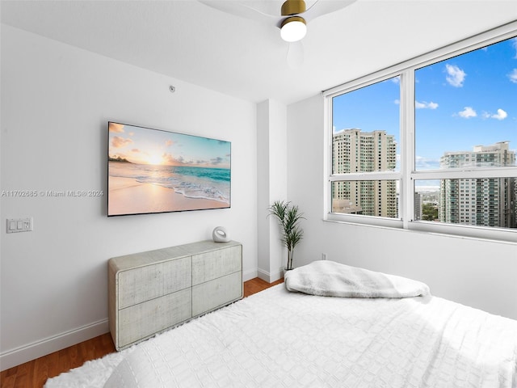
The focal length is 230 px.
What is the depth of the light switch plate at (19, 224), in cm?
182.5
